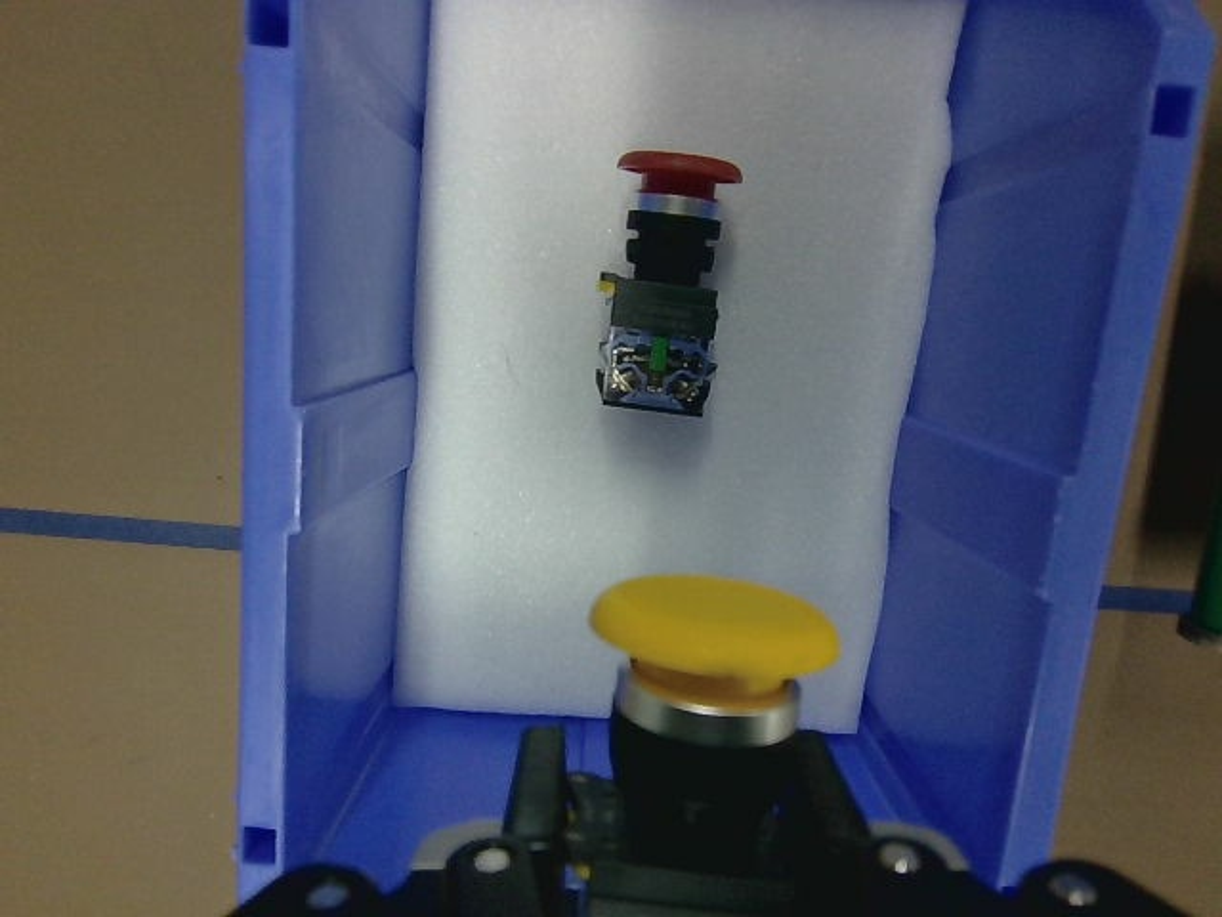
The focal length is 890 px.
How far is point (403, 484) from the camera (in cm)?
30.6
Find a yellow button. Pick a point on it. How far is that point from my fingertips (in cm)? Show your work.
Where the fingertips would meet: at (684, 779), depth ~ 16.0 cm
Yellow button: at (753, 635), depth ~ 14.1 cm
Forward = object depth - fingertip depth = 14.1 - 16.0 = -1.9 cm
Right of the fingertips ~ 0.9 cm
Down from the fingertips ~ -3.0 cm
Straight-line distance = sqrt(forward**2 + right**2 + down**2) = sqrt((-1.9)**2 + 0.9**2 + (-3.0)**2) = 3.7 cm
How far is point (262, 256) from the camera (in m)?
0.192
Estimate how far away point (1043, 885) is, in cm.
10.5
